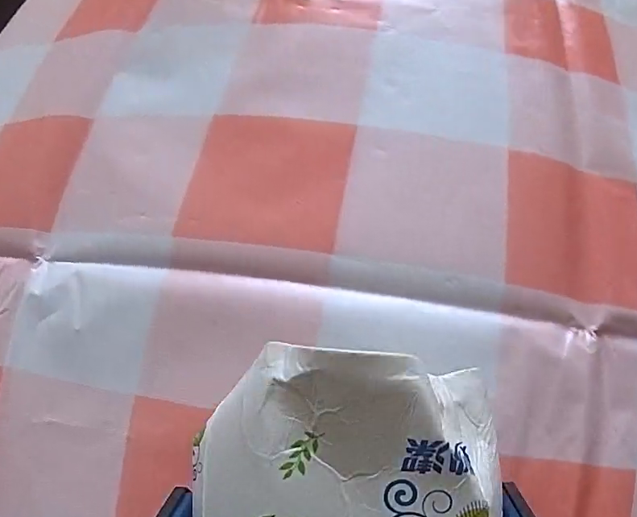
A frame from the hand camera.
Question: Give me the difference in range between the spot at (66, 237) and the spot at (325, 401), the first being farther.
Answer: Close to 7.4 cm.

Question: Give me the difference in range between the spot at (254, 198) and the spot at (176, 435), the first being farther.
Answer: Close to 3.0 cm.

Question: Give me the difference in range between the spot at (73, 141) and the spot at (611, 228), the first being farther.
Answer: Close to 2.9 cm.

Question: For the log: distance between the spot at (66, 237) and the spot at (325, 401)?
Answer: approx 12.6 cm

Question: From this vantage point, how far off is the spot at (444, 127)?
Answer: Somewhere near 17.4 cm.

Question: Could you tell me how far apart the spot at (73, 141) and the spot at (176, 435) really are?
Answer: They're about 12.8 cm apart.

